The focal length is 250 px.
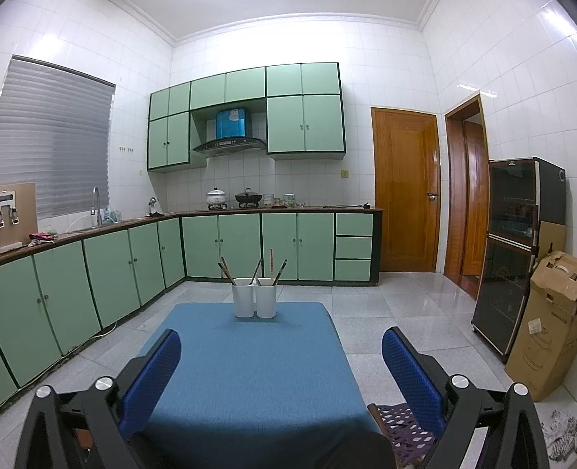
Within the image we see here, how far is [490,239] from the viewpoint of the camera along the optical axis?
50.98 inches

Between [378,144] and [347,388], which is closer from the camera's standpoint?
[347,388]

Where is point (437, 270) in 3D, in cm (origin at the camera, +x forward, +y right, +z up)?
(288.3, 197.4, -42.5)

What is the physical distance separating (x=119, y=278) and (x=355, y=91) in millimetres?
3225

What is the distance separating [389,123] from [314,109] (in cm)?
102.7

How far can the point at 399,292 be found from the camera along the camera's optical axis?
230.8cm

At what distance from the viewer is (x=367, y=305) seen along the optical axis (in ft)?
6.667

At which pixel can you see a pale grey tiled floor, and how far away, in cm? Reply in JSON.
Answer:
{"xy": [382, 307], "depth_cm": 199.0}

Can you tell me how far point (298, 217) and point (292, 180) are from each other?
2.278 ft

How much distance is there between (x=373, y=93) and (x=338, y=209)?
1666mm

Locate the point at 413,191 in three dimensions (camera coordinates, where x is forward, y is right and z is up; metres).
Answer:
(2.798, 1.544, 0.560)

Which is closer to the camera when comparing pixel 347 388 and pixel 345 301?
pixel 347 388

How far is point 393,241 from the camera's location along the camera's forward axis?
115.11 inches

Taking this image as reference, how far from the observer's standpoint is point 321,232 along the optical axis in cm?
247.0

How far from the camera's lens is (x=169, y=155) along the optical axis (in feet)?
8.784

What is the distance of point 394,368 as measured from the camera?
9.3 cm

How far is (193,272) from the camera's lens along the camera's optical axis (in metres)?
2.745

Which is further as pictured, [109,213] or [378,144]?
[378,144]
